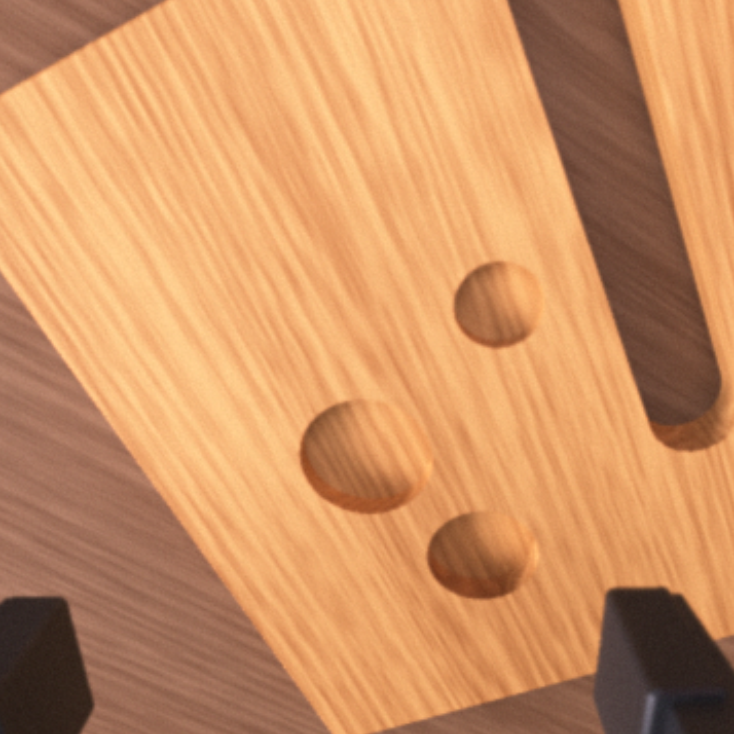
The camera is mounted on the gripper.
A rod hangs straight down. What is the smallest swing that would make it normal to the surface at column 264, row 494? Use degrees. 0
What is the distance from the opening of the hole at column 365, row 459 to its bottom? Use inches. 0.3
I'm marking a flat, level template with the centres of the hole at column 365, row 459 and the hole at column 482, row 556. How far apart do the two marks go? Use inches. 1.6
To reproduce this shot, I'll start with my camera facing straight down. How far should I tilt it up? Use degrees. 24
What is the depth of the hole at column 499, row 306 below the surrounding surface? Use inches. 0.2
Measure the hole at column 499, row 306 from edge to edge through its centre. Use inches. 0.8
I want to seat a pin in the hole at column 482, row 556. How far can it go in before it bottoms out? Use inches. 0.3
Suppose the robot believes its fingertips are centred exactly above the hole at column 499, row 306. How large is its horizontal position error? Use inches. 1.4
